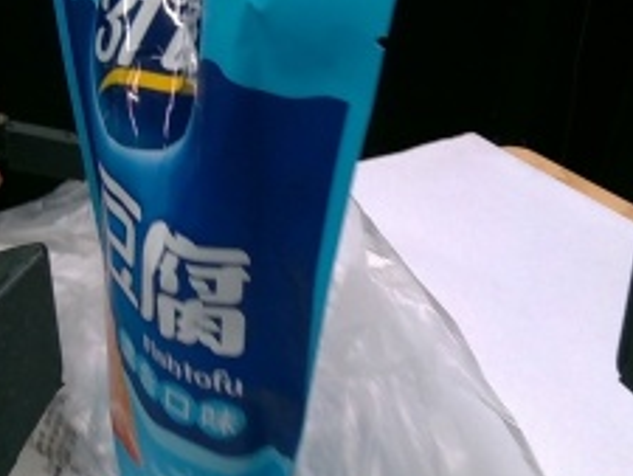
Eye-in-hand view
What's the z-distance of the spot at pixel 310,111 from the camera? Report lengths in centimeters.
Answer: It's about 13.0 centimeters away.
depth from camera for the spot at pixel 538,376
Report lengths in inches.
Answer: Roughly 13.6 inches.
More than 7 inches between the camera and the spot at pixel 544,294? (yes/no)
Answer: Yes
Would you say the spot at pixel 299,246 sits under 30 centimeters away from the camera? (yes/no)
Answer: Yes
